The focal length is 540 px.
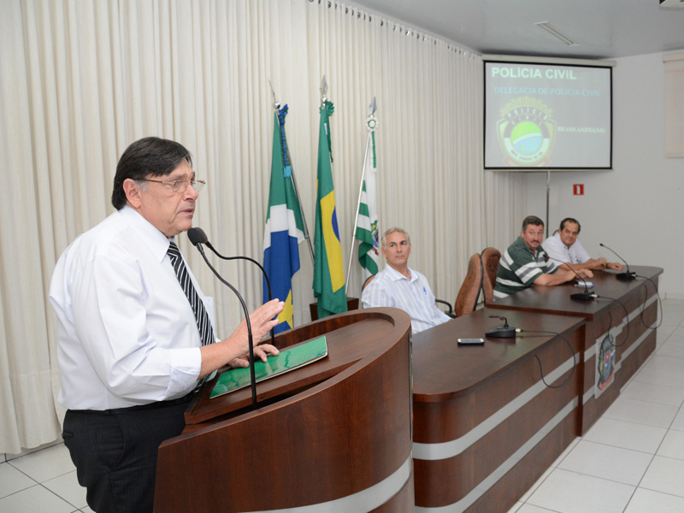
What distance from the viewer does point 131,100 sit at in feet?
10.9

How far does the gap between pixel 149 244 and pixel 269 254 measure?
2.64 metres

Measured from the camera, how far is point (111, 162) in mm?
3234

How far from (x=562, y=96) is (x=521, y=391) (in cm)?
572

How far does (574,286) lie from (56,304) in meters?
3.72

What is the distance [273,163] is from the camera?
3.94 meters

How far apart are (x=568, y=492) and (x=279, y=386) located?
2040mm

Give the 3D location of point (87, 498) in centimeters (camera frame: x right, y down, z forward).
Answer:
(-63, 60, 134)

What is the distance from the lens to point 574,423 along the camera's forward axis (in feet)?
10.1

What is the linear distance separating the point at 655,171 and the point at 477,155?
2441 millimetres

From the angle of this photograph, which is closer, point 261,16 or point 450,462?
point 450,462

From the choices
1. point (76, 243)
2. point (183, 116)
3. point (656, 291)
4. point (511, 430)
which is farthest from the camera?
point (656, 291)

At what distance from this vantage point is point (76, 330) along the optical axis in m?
1.19

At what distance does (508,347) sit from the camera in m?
2.44

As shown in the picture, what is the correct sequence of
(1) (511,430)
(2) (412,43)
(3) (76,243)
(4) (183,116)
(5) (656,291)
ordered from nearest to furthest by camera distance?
(3) (76,243) < (1) (511,430) < (4) (183,116) < (5) (656,291) < (2) (412,43)

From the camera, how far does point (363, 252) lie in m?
4.77

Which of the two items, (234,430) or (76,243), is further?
(76,243)

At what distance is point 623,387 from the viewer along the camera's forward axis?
3.94 metres

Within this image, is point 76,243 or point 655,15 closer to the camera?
point 76,243

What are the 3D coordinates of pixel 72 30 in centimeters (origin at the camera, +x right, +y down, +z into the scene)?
(-152, -127, 302)

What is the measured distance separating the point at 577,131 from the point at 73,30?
625 cm

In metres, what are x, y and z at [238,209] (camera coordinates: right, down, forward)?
(-0.77, -0.35, 3.99)

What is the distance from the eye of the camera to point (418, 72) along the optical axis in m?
5.80
